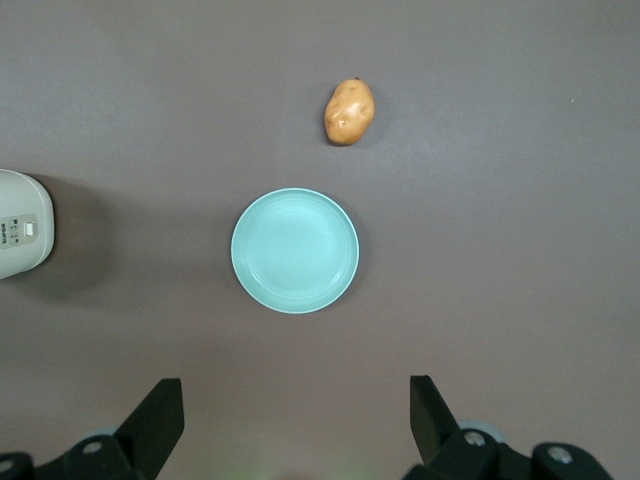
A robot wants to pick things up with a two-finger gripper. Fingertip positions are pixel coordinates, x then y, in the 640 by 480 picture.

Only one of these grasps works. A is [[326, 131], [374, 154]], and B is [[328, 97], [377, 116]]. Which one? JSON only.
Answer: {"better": "B", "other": "slips"}

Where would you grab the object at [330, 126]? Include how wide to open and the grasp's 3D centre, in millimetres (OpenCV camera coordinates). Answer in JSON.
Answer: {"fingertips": [[323, 99], [375, 128]], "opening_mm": 86, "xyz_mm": [36, -183, 556]}

